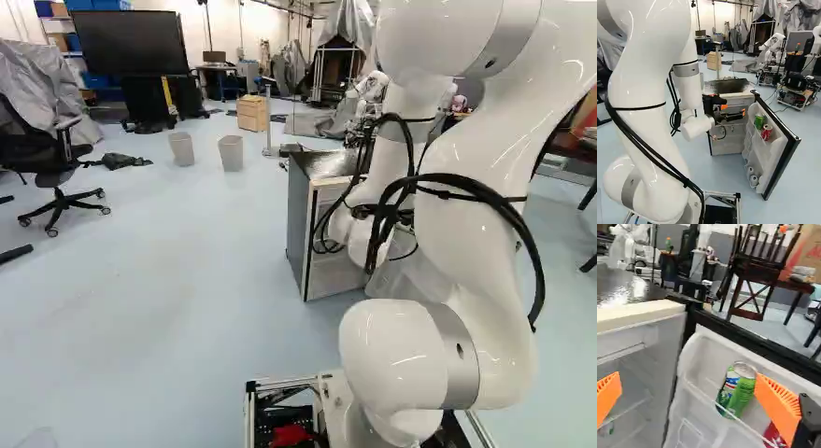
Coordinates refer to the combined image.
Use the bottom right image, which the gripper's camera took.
**Tell me whether the spot at (649, 447) is closer to the camera than the rail at (739, 422).**
no

**Tell me which of the spot at (721, 238) and the spot at (704, 401) sits nearer to the lens. Reply in plain English.**
It looks like the spot at (704, 401) is nearer.

**Would you say the spot at (751, 423) sits under 190 mm away from the camera?**
no

**I'd like the distance from the camera to the spot at (792, 327). Answer in mm. Reply in plain English.**
Roughly 3006 mm from the viewpoint.

**closer to camera: the spot at (772, 402) or the spot at (612, 293)? Reply in plain English.**
It looks like the spot at (772, 402) is nearer.

**So how far is the spot at (612, 293) from the rail at (739, 422)? Answer in mm. Reply in plain English.**
Around 393 mm.

